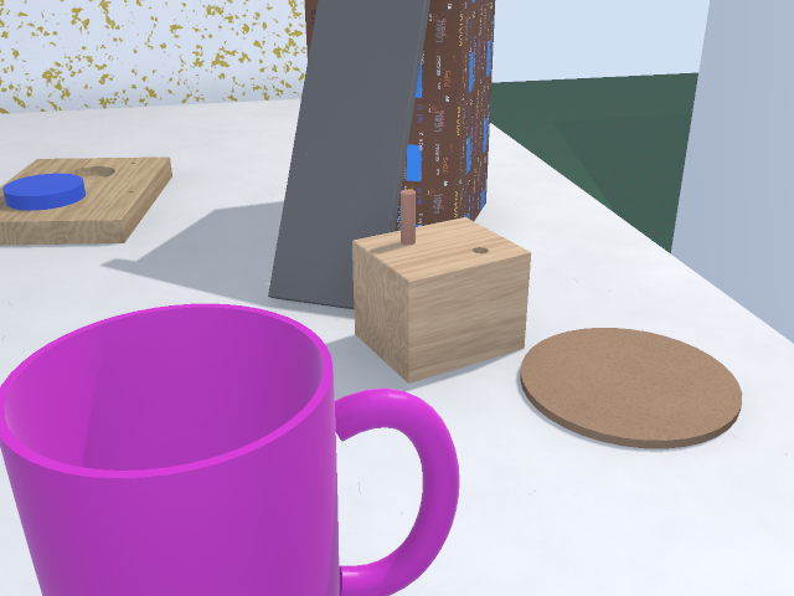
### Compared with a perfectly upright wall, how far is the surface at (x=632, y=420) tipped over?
90 degrees

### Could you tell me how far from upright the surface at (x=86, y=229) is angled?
0 degrees

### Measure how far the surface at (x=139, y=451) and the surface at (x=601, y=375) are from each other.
21.3cm

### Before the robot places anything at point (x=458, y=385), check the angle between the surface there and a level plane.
0 degrees

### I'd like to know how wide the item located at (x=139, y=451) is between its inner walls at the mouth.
7.0cm

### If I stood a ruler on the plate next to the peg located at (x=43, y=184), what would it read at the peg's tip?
1.0cm

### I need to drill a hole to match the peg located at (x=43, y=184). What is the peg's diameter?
5.1cm

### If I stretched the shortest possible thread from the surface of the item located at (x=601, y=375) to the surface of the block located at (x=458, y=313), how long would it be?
0.6cm

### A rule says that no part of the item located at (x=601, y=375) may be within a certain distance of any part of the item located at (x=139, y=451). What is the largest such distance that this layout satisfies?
11.7cm

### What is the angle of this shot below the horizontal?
26 degrees

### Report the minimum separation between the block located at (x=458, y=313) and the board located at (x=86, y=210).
19.9cm

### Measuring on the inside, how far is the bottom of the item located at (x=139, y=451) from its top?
9.4cm

